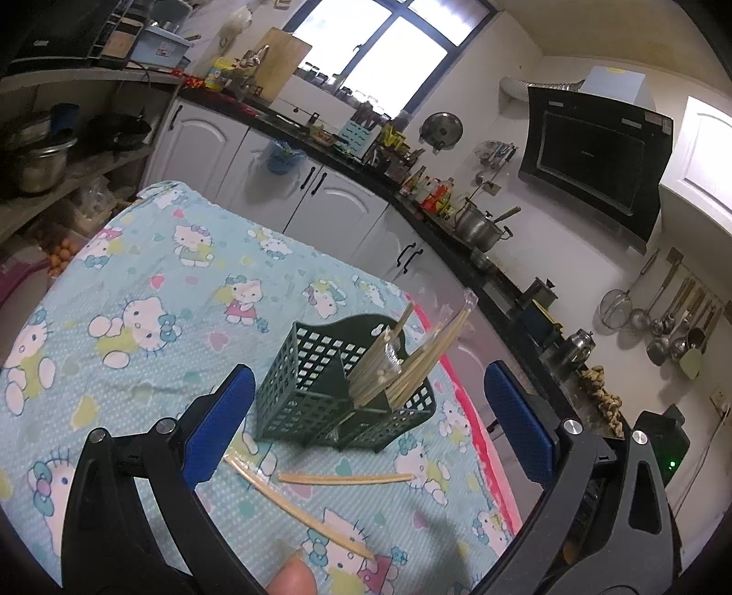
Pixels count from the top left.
What's the depth of the spot at (517, 110) in this frame in metres? Return JSON.
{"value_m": 1.61}

What distance is the spot at (495, 121) from the camera at in metres? Return JSON.
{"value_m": 1.77}

What depth does the camera see the spot at (470, 486) at in metres? Return JSON.
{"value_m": 0.37}

How far away does the spot at (525, 403) sit from the point where this was shot in metres? Return JSON.
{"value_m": 0.08}

Pick the nearer of the spot at (213, 212) and the spot at (255, 106). Return JSON.
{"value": "spot at (213, 212)"}

distance camera the spot at (530, 269)
Use metres. Return JSON.
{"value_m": 1.26}

